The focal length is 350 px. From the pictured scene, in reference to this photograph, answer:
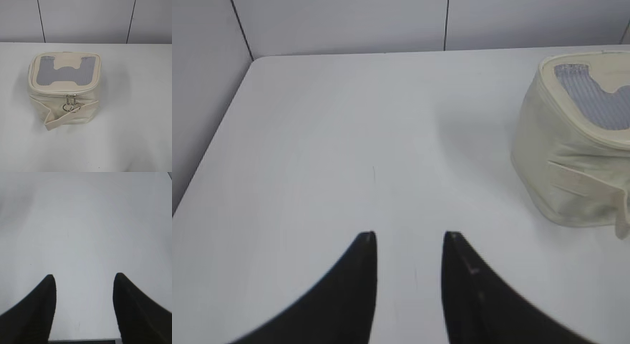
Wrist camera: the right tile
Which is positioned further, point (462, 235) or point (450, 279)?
point (462, 235)

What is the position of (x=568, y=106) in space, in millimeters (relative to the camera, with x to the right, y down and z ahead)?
(163, -52, 346)

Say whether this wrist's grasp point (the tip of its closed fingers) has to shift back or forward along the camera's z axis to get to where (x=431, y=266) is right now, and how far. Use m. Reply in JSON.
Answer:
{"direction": "forward", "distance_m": 0.262}

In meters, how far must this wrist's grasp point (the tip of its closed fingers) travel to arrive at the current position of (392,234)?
0.296

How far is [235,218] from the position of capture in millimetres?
432

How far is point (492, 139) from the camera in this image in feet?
1.700

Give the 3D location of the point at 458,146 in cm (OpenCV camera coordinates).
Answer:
(8.3, -2.0, 51.0)

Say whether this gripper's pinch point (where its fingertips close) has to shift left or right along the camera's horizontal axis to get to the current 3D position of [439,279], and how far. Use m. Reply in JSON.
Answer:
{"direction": "right", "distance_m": 0.039}

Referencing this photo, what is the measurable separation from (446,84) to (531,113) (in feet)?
0.805

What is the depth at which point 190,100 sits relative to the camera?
51.1 centimetres

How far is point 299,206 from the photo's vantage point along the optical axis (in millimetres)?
441

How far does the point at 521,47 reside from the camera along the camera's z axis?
0.741 m

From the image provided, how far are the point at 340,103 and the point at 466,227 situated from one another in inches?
11.86

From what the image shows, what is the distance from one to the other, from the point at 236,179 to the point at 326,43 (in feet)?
1.137

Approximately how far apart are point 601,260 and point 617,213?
0.057 metres

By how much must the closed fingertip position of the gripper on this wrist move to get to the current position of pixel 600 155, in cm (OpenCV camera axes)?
(17.9, -3.6, 20.1)

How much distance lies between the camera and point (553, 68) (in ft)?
1.271

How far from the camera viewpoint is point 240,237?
41.3 cm

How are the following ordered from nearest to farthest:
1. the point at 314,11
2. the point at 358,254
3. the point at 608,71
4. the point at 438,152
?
the point at 358,254
the point at 608,71
the point at 438,152
the point at 314,11

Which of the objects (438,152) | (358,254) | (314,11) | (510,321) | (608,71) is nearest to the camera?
(510,321)

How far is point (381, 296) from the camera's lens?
1.184 feet

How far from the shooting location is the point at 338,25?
0.674 meters

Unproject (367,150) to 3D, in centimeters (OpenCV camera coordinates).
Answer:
(-4.8, -1.4, 50.7)

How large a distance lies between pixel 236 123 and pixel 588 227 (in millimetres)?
515

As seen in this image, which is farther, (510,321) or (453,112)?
(453,112)

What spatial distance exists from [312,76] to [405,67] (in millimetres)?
173

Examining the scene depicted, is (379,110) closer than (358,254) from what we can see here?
No
